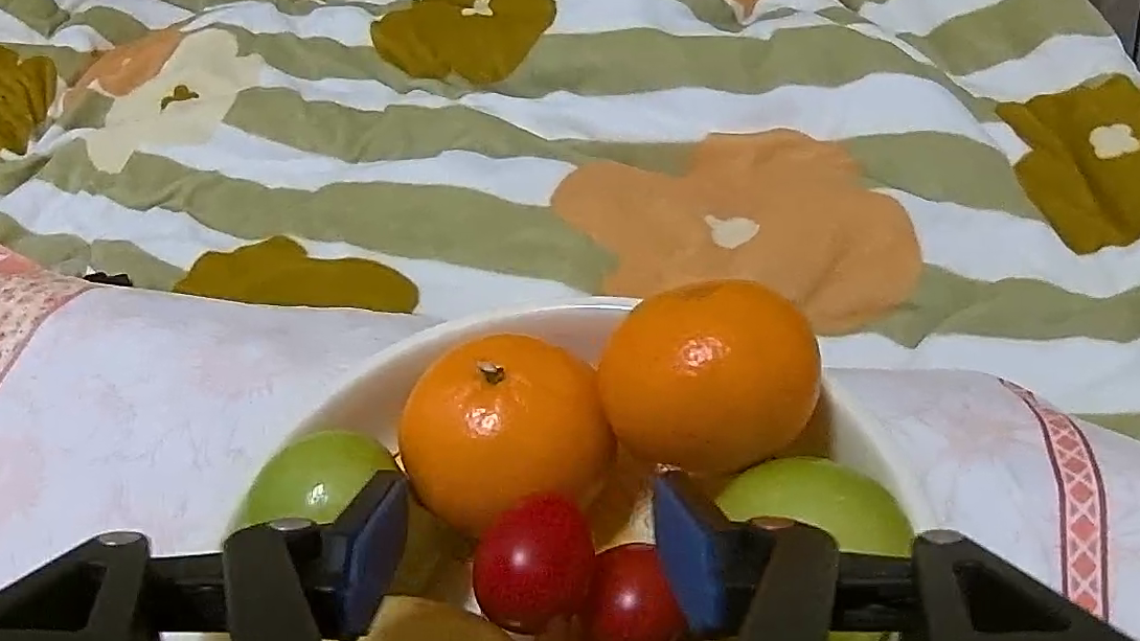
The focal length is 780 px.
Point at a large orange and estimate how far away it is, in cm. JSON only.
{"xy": [712, 370], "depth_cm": 18.7}
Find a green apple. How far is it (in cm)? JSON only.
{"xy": [823, 493], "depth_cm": 16.6}
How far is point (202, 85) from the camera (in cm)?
91.0
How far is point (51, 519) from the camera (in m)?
0.265
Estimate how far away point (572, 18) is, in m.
0.762
